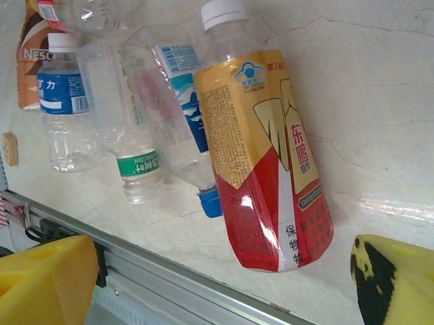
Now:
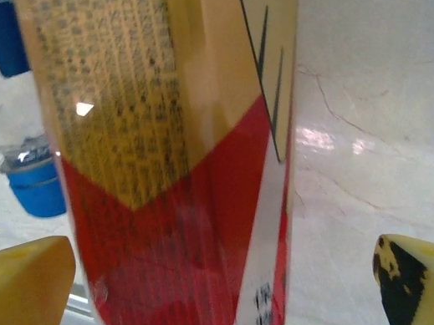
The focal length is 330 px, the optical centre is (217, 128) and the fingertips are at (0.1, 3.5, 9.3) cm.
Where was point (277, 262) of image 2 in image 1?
[295, 217]
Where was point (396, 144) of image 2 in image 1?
[383, 173]
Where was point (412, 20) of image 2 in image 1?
[364, 109]
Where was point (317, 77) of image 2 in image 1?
[331, 142]
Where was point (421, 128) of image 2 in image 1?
[391, 162]
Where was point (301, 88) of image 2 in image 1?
[324, 148]
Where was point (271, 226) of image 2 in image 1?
[287, 196]
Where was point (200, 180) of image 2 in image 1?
[253, 174]
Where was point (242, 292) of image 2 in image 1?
[279, 224]
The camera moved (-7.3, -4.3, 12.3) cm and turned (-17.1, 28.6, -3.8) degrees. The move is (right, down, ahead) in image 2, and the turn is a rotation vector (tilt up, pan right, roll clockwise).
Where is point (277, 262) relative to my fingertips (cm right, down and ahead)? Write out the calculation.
Match in image 1: (295, 217)
Lens distortion: small
Corrected for the turn = (295, 217) rotated by (17.1, -28.6, 3.8) degrees = (123, 114)
Disparity in x = 123 − 277 = -154 px
Pixels from centre = 123 − 217 = -94 px
Depth = (focal length × move right − pixels from centre × move ahead) / disparity = (330 × (-7.3) − (-94) × 12.3) / (-154) = (-2409 − (-1156.2)) / (-154) = -1252.8 / (-154) = 8.1 cm
Right of the camera = (x − centre x) × depth / focal length = (277 − 217) × 8.1 / 330 = 1.5 cm
Down from the camera = (y − centre y) × depth / focal length = (262 − 128) × 8.1 / 330 = 3.3 cm
From the fingertips = (right, down, depth) − fingertips = (1.5, 3.3, 8.1) − (0.1, 3.5, 9.3) = (1.4, -0.2, -1.2) cm
Between the fingers? yes
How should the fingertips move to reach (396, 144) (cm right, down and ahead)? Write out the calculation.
Match in image 1: (383, 173)
Lens distortion: small
Corrected for the turn = (383, 173) rotated by (17.1, -28.6, 3.8) degrees = (205, 77)
Disparity in x = 205 − 396 = -191 px
Pixels from centre = 205 − 217 = -12 px
Depth = (focal length × move right − pixels from centre × move ahead) / disparity = (330 × (-7.3) − (-12) × 12.3) / (-191) = (-2409 − (-147.6)) / (-191) = -2261.4 / (-191) = 11.8 cm
Right of the camera = (x − centre x) × depth / focal length = (396 − 217) × 11.8 / 330 = 6.4 cm
Down from the camera = (y − centre y) × depth / focal length = (144 − 128) × 11.8 / 330 = 0.6 cm
From the fingertips = (right, down, depth) − fingertips = (6.4, 0.6, 11.8) − (0.1, 3.5, 9.3) = (6.3, -2.9, 2.5) cm
Between the fingers? no
